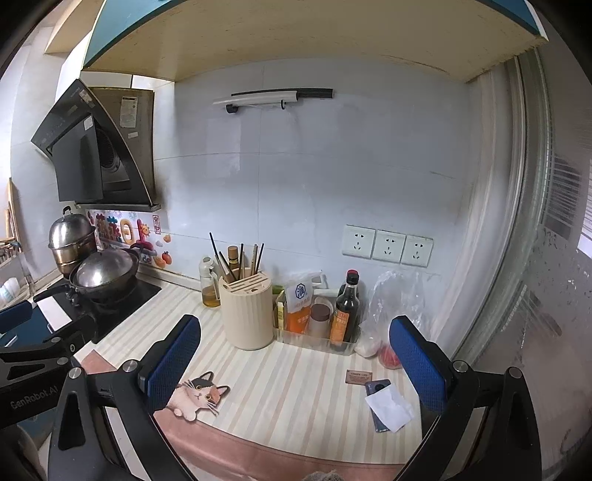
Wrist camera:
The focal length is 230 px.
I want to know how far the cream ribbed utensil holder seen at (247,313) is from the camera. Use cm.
about 57.4 centimetres

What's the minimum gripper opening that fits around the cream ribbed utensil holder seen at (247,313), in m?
about 0.145 metres

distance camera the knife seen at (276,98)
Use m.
about 0.498 metres

